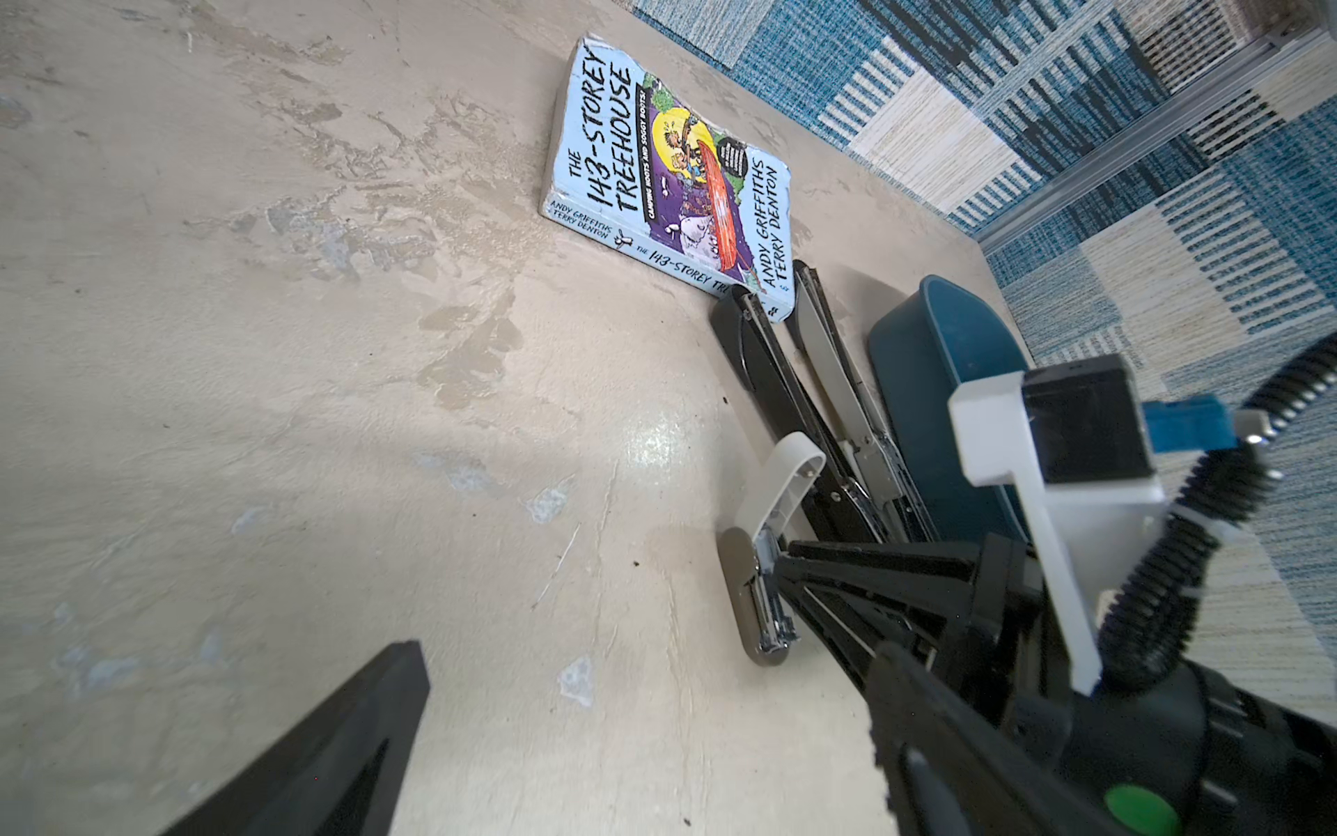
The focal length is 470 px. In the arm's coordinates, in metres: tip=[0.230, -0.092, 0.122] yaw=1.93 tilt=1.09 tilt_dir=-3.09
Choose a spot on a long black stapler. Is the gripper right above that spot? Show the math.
Long black stapler: pixel (768, 376)
Spot straight below the gripper: (490, 689)
Offset right in the picture ≈ 0.148 m
Offset up in the picture ≈ 0.164 m
Picture right, in the arm's axes = (cos(yaw), sin(yaw)) = (cos(1.93), sin(1.93)) = (-0.352, 0.936)
Picture up, in the arm's axes = (-sin(yaw), cos(yaw)) = (-0.936, -0.352)
Move = offset right × picture right + offset up × picture up = 0.148 × (-0.352, 0.936) + 0.164 × (-0.936, -0.352) = (-0.206, 0.081) m
Goal = tip + move = (0.230, -0.092) + (-0.206, 0.081) = (0.024, -0.011) m
Distance to move = √((-0.206)² + 0.081²) = 0.221 m
Lined up (within 0.02 m)? 0.221 ≥ 0.02, so no
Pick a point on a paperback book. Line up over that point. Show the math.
Paperback book: pixel (672, 173)
Spot straight below the gripper: (490, 689)
Offset right in the picture ≈ 0.073 m
Offset up in the picture ≈ 0.295 m
Picture right, in the arm's axes = (cos(yaw), sin(yaw)) = (cos(1.93), sin(1.93)) = (-0.352, 0.936)
Picture up, in the arm's axes = (-sin(yaw), cos(yaw)) = (-0.936, -0.352)
Move = offset right × picture right + offset up × picture up = 0.073 × (-0.352, 0.936) + 0.295 × (-0.936, -0.352) = (-0.302, -0.036) m
Goal = tip + move = (0.230, -0.092) + (-0.302, -0.036) = (-0.072, -0.128) m
Distance to move = √((-0.302)² + (-0.036)²) = 0.304 m
Already lined up (within 0.02 m)? 0.304 ≥ 0.02, so no
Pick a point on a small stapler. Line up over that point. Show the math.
Small stapler: pixel (757, 615)
Spot straight below the gripper: (490, 689)
Offset right in the picture ≈ 0.127 m
Offset up in the picture ≈ 0.029 m
Picture right, in the arm's axes = (cos(yaw), sin(yaw)) = (cos(1.93), sin(1.93)) = (-0.352, 0.936)
Picture up, in the arm's axes = (-sin(yaw), cos(yaw)) = (-0.936, -0.352)
Move = offset right × picture right + offset up × picture up = 0.127 × (-0.352, 0.936) + 0.029 × (-0.936, -0.352) = (-0.072, 0.109) m
Goal = tip + move = (0.230, -0.092) + (-0.072, 0.109) = (0.158, 0.017) m
Distance to move = √((-0.072)² + 0.109²) = 0.131 m
Already lined up (within 0.02 m)? 0.131 ≥ 0.02, so no
